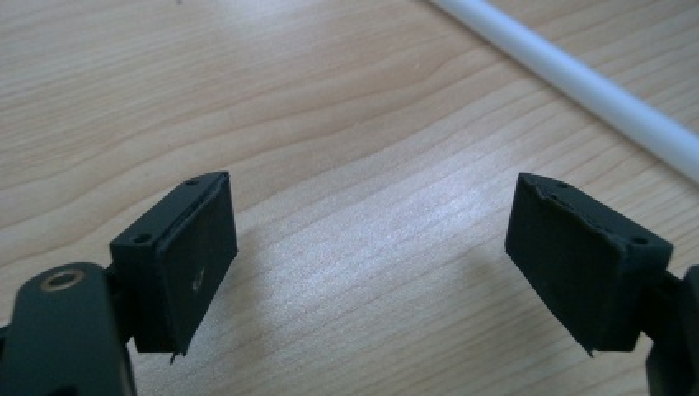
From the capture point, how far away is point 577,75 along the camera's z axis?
136 mm

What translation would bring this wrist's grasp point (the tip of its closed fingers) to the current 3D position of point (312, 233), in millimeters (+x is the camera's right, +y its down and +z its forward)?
(-22, 9, 3)

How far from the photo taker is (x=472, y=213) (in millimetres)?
118

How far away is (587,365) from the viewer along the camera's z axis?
0.10 meters

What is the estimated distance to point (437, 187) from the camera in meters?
0.12

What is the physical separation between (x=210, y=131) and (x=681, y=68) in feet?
0.64

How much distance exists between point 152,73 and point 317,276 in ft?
0.35

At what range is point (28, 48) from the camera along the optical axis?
147 mm

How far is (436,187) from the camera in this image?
0.12 meters

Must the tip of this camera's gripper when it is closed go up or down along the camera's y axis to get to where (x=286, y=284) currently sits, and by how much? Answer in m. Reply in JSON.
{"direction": "down", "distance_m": 0.024}

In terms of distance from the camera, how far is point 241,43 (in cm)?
15.1

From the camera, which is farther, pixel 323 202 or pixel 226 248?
pixel 323 202

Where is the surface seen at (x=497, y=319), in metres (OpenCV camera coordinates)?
(0.043, 0.035, 0.104)

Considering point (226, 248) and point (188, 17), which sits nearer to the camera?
point (226, 248)

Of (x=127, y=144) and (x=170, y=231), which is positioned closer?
(x=170, y=231)

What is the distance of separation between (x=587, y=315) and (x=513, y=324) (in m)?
0.04

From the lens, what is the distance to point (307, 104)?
0.14 meters

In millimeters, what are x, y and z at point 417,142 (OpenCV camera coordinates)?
(25, -20, 130)

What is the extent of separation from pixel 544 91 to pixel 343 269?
10.8 centimetres

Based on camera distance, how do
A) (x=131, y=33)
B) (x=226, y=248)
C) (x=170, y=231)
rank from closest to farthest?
(x=170, y=231) < (x=226, y=248) < (x=131, y=33)

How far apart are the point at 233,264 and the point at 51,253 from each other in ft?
0.18

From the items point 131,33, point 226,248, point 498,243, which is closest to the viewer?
point 226,248

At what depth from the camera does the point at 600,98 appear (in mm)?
133

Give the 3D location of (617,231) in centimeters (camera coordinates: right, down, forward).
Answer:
(4.8, 0.6, 6.3)

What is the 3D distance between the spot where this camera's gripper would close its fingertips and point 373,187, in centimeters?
1.2

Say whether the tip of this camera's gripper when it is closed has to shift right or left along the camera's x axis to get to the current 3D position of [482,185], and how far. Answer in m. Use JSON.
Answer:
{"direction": "right", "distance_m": 0.036}

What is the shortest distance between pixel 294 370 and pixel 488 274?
0.209 feet
